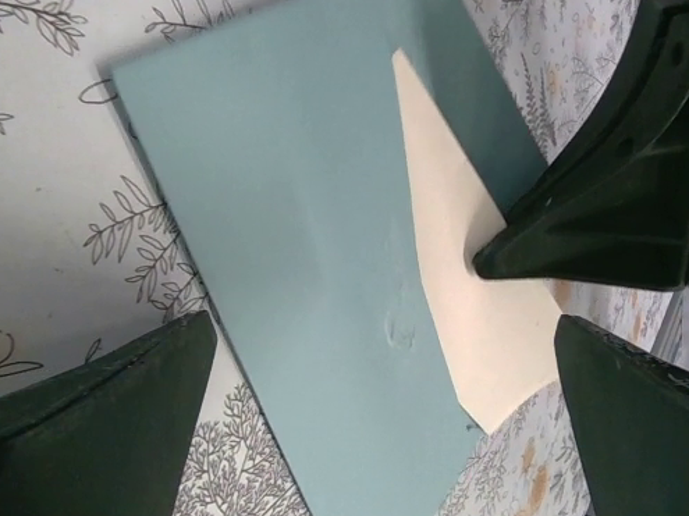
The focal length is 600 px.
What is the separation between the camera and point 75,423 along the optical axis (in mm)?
90

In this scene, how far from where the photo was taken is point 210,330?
15.5 cm

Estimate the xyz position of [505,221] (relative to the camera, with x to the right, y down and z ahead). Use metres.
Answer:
(0.065, -0.015, 0.236)

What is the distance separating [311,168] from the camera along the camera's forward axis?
0.183m

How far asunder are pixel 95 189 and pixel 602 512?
0.407 feet

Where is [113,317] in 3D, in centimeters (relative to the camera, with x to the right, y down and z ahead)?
(-5.2, 1.3, 13.8)

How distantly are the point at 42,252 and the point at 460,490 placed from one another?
231 millimetres

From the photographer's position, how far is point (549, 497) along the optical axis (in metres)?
0.399

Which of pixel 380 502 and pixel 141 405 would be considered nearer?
pixel 141 405

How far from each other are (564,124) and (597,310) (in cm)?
17.0

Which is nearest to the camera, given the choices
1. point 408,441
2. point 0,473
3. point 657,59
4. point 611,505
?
point 0,473

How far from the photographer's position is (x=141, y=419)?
0.112 metres

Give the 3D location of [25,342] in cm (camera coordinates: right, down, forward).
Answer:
(-6.4, 1.7, 12.4)

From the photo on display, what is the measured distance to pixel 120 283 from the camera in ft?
0.454

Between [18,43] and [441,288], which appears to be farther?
[441,288]

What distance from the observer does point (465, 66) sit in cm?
24.4

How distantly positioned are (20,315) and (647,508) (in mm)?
121

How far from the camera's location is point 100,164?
0.434 feet

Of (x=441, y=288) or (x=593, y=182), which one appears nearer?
(x=593, y=182)

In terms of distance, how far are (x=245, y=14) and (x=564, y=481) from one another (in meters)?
0.400

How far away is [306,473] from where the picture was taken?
196 mm

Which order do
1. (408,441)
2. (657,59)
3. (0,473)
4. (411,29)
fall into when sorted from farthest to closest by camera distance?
(408,441), (411,29), (657,59), (0,473)

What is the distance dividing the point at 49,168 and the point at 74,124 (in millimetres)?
11
